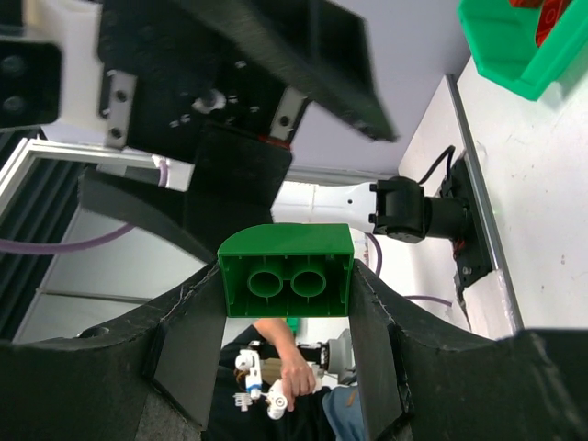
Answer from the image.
(1) Does the width of the green brick near (285, 270) exceed 70 millimeters? True or false?
Solution: false
(2) Tell me the distance from the viewpoint to the red lego near (548, 18).
Solution: 379 millimeters
(3) Can you estimate how far the green brick near (285, 270) is from the red lego near (548, 18)?
Solution: 429 millimeters
(4) depth from camera for the green brick near (285, 270)
Solution: 136 millimeters
